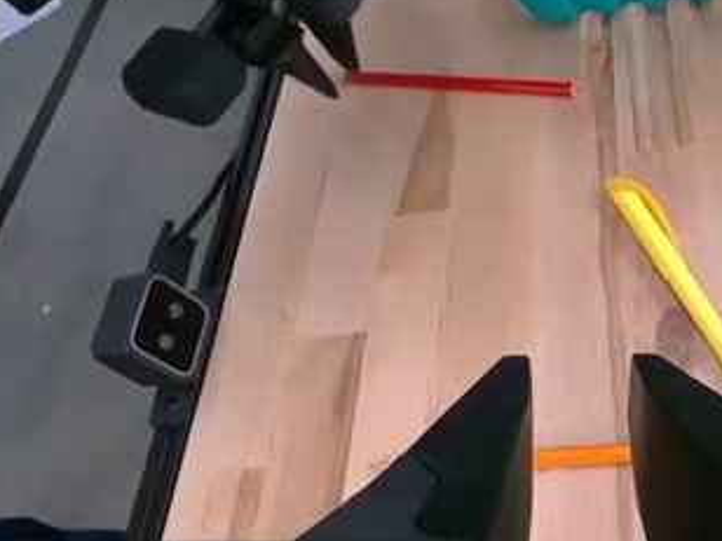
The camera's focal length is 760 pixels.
### Relative to the camera, is the spot at pixel x=237, y=350 farther off than the spot at pixel x=467, y=448?
yes

### Relative to the camera, is the spot at pixel x=404, y=104 farther off than the spot at pixel x=230, y=22?
yes

### Relative to the camera, is the spot at pixel x=718, y=368 farther off than the spot at pixel x=280, y=329?
no

### Guess how far the spot at pixel x=48, y=411 is from the lens. In meters, please. A rough figure will do. Reply in plain English.
The scene depth at the spot at pixel x=48, y=411 is 1.74 m.

